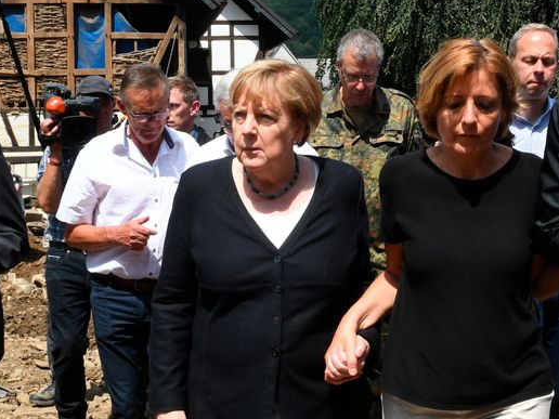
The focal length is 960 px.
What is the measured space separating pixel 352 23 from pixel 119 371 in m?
14.4

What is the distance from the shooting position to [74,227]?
475 centimetres

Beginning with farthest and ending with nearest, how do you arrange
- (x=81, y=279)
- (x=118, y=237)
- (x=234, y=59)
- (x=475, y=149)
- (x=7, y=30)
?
(x=234, y=59), (x=7, y=30), (x=81, y=279), (x=118, y=237), (x=475, y=149)

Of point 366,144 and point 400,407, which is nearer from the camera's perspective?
point 400,407

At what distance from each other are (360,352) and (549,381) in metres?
0.59

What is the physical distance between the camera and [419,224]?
290 centimetres

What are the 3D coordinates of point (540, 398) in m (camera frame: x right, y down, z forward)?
(0.78, 0.57, 2.85)

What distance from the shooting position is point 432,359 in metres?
2.85

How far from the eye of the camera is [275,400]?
2.97 metres

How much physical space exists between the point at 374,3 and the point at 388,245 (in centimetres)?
1545

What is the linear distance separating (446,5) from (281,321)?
14943mm

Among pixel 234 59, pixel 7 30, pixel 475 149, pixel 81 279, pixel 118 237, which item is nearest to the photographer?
pixel 475 149

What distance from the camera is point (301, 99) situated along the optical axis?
304cm

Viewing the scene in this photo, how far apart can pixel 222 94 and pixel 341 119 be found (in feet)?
2.14

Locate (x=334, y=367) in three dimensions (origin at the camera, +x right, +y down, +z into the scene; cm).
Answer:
(17, 48, 290)

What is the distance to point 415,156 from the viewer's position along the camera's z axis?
303cm

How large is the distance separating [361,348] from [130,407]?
7.14ft

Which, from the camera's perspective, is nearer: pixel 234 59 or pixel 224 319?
pixel 224 319

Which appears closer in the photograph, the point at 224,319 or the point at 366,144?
the point at 224,319

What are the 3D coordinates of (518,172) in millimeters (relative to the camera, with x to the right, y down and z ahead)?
(738, -114, 2921)

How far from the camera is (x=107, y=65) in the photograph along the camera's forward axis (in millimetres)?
18087

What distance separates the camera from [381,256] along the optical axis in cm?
466

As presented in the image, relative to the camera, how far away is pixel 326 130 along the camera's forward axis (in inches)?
198
